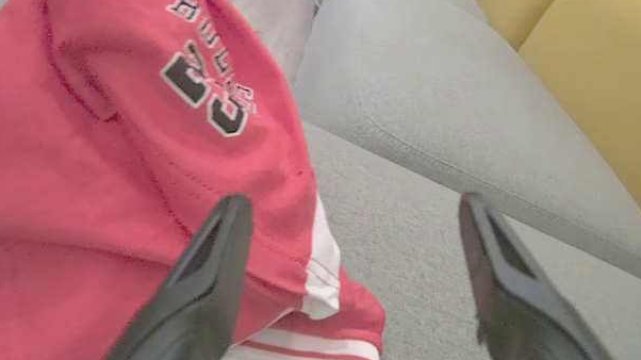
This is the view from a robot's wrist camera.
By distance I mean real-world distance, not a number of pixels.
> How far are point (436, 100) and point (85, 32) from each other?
It comes to 58.2 cm.
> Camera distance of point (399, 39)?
It's roughly 87.2 cm from the lens.
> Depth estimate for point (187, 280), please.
Depth: 7.9 cm.
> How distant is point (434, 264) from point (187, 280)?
About 28.1 cm apart.
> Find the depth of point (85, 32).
Looks like 17.1 cm.
